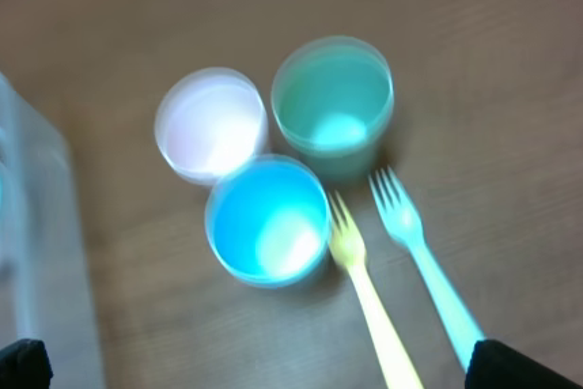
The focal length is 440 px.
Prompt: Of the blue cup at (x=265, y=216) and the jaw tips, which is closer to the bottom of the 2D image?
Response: the jaw tips

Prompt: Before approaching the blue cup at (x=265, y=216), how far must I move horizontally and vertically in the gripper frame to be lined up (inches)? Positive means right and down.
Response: (0.4, 3.0)

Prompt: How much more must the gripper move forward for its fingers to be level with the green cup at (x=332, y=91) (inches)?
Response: 10.6

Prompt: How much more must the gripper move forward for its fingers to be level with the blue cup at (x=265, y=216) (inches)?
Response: 9.0

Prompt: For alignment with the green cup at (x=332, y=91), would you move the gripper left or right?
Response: right

